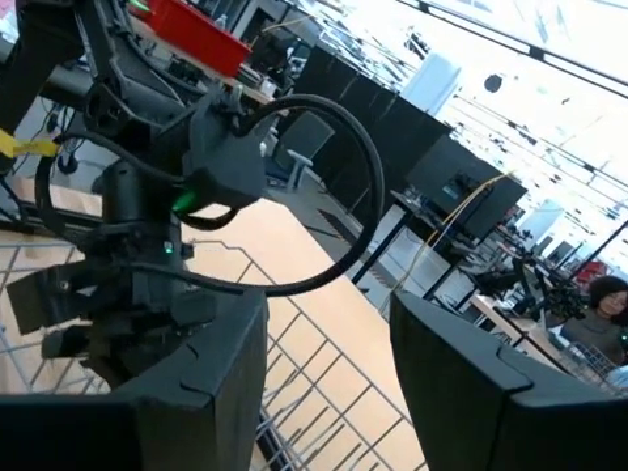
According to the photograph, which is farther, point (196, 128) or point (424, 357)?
point (196, 128)

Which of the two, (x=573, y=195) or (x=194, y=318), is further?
(x=573, y=195)

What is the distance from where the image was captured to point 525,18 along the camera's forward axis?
3721mm

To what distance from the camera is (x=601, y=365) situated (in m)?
2.524

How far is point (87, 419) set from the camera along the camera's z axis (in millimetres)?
33

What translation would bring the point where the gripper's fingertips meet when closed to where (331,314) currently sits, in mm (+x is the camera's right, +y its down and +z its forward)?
(43, 204, 1087)

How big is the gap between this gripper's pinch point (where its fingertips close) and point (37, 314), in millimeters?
224

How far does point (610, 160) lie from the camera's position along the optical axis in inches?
197.13

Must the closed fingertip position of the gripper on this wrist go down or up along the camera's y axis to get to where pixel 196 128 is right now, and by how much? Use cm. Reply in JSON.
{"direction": "up", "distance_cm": 8.7}

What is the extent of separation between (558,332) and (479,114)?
11.821 feet

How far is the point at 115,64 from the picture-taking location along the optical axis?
0.344 meters

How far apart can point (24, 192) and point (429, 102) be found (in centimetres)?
550.8

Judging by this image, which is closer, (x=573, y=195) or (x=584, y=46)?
(x=584, y=46)

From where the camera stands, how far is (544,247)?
5211 mm

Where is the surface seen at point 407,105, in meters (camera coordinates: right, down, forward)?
(1.194, -1.674, 5.518)

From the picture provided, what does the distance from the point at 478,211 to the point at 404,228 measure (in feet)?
2.047

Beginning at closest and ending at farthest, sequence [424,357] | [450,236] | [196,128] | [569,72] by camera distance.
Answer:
[424,357]
[196,128]
[450,236]
[569,72]

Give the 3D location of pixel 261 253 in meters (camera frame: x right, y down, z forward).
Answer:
(-0.158, 0.052, 1.250)

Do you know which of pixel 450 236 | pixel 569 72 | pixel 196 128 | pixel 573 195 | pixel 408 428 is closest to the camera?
pixel 196 128

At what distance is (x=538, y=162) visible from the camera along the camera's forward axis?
5.261 m

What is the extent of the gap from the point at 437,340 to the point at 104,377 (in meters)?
0.279

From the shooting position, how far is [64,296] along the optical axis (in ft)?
0.829

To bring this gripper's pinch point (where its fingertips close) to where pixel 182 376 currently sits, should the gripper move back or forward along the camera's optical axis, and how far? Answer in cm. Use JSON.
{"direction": "back", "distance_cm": 4.8}

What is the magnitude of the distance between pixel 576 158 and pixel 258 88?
413.7 centimetres

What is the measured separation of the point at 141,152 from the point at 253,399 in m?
0.267

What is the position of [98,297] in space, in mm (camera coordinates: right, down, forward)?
(-145, 42, 277)

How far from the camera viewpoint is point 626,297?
9.537ft
